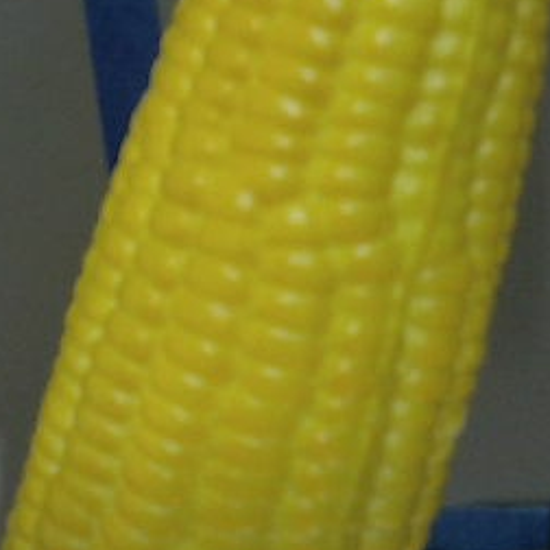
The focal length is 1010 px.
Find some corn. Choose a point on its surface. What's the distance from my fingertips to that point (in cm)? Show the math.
Where the fingertips would meet: at (232, 526), depth ≈ 16.0 cm
Corn: at (276, 324), depth ≈ 10.8 cm
Forward = object depth - fingertip depth = 10.8 - 16.0 = -5.2 cm
Right of the fingertips ≈ 0.1 cm
Down from the fingertips ≈ -4.0 cm
Distance = √(forward² + right² + down²) = √((-5.2)² + 0.1² + (-4.0)²) = 6.6 cm
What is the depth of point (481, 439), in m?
0.158
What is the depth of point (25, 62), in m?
0.142
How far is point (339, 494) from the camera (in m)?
0.113
